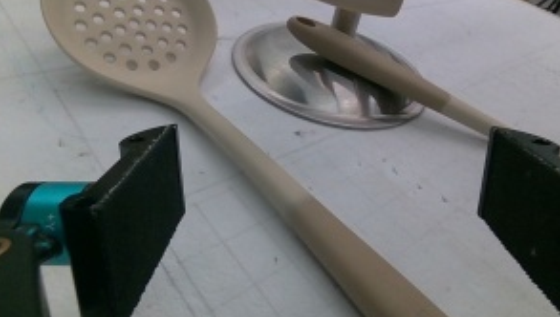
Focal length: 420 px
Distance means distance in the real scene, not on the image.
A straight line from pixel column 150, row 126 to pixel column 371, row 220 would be 12.8 centimetres long.
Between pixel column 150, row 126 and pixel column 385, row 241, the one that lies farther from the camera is pixel column 150, row 126.
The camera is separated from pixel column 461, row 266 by 19.4 centimetres.
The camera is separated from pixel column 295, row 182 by 19.6 centimetres.
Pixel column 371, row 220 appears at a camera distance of 20.5 centimetres.
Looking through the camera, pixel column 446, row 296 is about 18.0 centimetres away.
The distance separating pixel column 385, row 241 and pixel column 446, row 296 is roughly 3.5 centimetres.
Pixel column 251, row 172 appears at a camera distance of 20.2 centimetres.
